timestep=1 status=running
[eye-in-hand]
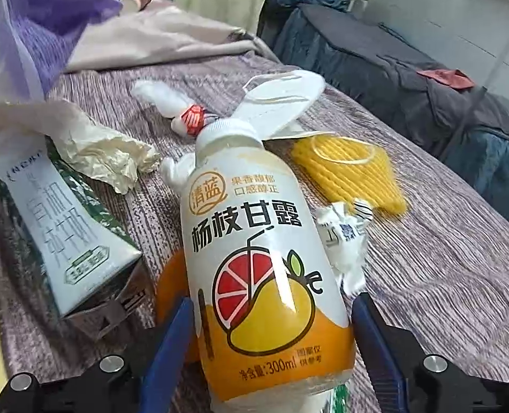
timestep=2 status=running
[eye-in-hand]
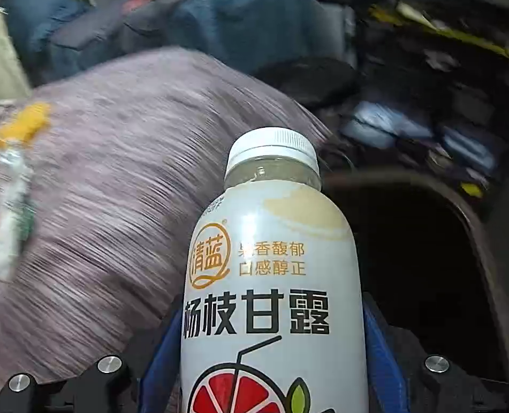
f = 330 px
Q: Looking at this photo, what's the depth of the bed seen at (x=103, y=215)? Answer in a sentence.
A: It's about 21.2 centimeters away.
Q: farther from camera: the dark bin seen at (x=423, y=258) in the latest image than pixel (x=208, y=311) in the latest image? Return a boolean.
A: true
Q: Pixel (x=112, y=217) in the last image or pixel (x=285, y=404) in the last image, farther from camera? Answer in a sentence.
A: The farther one is pixel (x=112, y=217) in the last image.
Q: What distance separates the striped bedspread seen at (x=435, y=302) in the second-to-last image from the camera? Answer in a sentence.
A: Its depth is about 19.5 centimeters.
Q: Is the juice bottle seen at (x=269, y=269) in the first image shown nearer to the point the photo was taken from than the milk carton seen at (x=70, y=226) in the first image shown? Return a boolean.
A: true
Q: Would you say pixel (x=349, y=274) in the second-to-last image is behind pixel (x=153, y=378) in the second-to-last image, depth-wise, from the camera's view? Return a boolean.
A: true
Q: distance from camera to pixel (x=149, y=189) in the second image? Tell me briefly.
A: 22.7 centimeters from the camera.
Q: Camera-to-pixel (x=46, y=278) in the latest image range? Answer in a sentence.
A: It's about 18.3 centimeters away.
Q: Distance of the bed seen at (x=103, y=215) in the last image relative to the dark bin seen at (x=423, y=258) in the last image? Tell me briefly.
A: Best guess: 27.1 centimeters.
